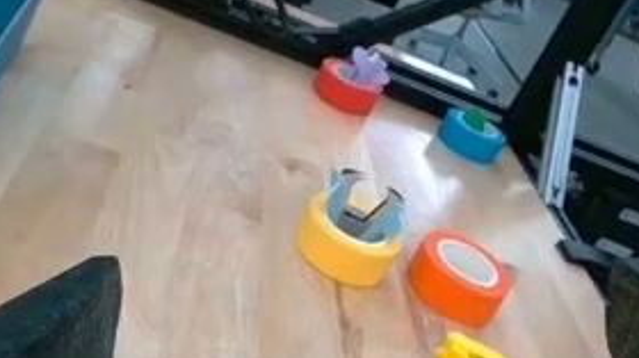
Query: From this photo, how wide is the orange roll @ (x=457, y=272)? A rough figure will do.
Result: 6 cm
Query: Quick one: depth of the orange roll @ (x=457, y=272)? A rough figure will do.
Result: 45 cm
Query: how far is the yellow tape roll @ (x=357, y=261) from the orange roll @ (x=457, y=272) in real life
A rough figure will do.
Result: 7 cm
